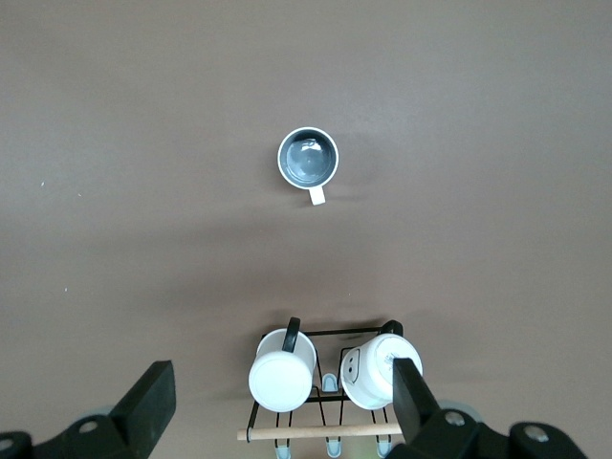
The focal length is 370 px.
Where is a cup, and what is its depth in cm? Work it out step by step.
Location: (285, 360)
Endpoints: (272, 411), (296, 318)
Apparent span = sqrt((296 - 272)^2 + (411 - 318)^2) = 96 px
True span ≈ 12.8 cm
Depth = focal length * true span / apparent span = 370 * 12.8 / 96 = 49.3 cm
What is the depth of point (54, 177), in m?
0.61
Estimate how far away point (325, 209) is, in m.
0.61
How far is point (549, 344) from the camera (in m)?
0.64
